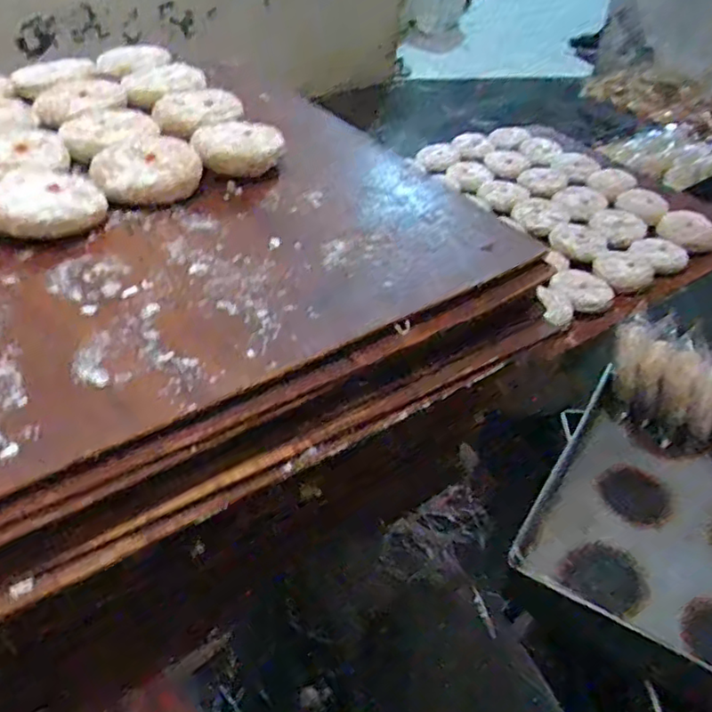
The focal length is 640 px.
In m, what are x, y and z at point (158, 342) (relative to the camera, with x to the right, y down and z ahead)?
(-0.132, -0.009, 0.430)

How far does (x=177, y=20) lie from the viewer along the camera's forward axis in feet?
6.940

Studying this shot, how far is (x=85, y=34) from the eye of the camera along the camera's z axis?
1.992 metres

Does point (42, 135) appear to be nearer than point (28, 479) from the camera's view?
No

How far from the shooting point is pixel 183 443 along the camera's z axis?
38.8 cm

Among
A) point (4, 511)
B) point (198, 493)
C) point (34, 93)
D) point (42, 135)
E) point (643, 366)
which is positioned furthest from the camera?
point (643, 366)

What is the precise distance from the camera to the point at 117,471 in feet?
1.218

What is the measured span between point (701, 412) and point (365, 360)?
0.508 meters

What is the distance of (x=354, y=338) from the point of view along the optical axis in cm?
45.1

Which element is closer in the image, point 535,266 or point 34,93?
point 535,266

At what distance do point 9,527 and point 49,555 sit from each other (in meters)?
0.028

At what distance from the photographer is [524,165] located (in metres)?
1.282

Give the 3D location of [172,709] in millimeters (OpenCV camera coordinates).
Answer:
(-170, 328, 597)

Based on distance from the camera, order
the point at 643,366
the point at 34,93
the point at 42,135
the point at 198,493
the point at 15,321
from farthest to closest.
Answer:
the point at 643,366, the point at 34,93, the point at 42,135, the point at 15,321, the point at 198,493

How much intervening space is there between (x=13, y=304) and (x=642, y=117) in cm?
216.0

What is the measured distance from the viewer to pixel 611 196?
1.213 meters

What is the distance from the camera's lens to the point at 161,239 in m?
0.519

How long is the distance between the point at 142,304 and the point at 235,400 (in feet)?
0.374

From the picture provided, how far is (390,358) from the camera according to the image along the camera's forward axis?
45.8cm

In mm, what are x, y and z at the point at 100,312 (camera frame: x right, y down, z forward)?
(-179, -30, 452)

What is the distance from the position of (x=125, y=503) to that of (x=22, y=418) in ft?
0.255

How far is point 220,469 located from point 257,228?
0.227 metres

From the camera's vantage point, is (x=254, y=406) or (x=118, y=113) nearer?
(x=254, y=406)
